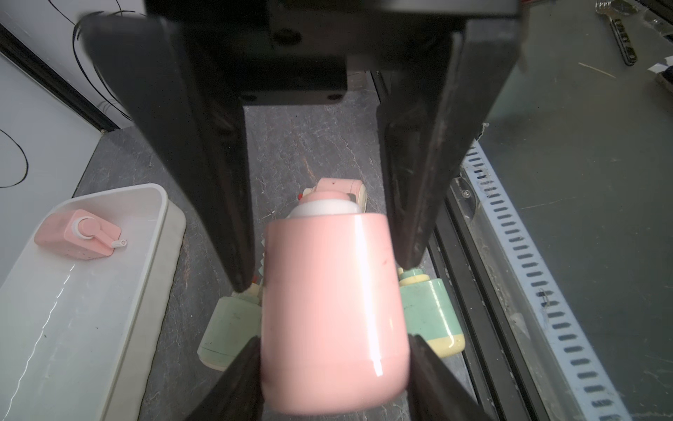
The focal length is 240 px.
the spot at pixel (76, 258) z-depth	41.2 cm
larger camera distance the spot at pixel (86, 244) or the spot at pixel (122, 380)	the spot at pixel (86, 244)
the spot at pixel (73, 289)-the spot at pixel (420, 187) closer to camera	the spot at pixel (420, 187)
